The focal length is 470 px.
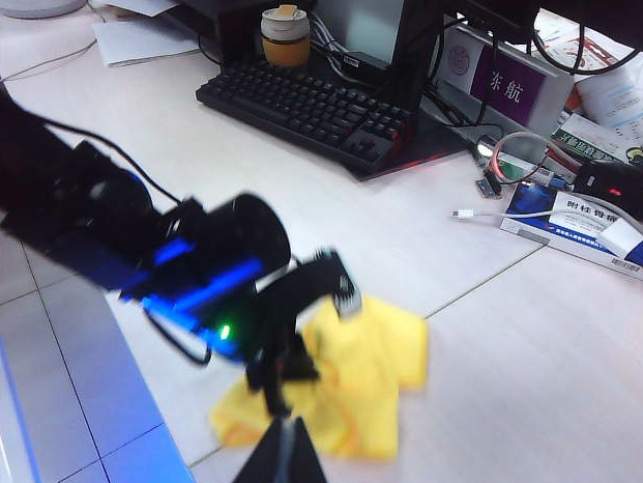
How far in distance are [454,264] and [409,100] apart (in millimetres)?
307

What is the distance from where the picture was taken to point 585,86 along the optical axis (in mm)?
698

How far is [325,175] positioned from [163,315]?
0.414m

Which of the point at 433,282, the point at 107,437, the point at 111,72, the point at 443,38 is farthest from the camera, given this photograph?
the point at 107,437

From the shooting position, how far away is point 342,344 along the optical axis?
469mm

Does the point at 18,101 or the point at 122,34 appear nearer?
the point at 18,101

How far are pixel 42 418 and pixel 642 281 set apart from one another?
135.4cm

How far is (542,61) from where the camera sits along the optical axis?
635 millimetres

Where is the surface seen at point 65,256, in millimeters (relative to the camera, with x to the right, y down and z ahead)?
(-156, 9, 293)

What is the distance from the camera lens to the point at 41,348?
1.373 meters

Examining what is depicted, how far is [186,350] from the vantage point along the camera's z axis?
1.522ft

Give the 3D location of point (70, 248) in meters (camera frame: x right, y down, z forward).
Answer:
(-0.151, 0.004, 0.289)

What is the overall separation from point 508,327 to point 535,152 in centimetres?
30.2

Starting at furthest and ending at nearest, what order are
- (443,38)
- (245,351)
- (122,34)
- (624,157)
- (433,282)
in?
(122,34), (443,38), (624,157), (433,282), (245,351)

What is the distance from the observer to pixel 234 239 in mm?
295

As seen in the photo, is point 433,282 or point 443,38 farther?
point 443,38

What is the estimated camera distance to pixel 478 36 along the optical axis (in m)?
0.684

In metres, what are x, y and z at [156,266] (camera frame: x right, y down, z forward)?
(-0.108, 0.017, 0.311)

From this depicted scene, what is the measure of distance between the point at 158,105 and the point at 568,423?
29.91 inches

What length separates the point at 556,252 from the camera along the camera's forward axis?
0.608 m

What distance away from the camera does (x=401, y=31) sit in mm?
708

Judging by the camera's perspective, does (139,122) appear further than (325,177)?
Yes
